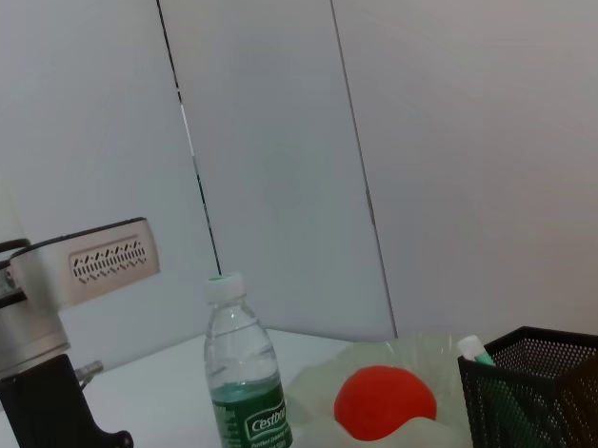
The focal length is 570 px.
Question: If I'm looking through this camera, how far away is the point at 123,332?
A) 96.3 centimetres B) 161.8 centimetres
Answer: A

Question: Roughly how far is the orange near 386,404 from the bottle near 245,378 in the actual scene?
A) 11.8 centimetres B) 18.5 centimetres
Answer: A

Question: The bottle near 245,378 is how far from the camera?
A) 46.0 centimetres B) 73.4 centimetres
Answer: A

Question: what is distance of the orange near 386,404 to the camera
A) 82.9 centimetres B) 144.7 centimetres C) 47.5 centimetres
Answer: C

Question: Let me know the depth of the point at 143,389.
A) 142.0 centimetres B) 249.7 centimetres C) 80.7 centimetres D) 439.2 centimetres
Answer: C

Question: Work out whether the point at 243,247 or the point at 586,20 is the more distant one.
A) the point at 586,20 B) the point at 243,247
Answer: B

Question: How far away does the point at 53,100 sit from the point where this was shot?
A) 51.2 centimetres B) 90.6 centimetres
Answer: B

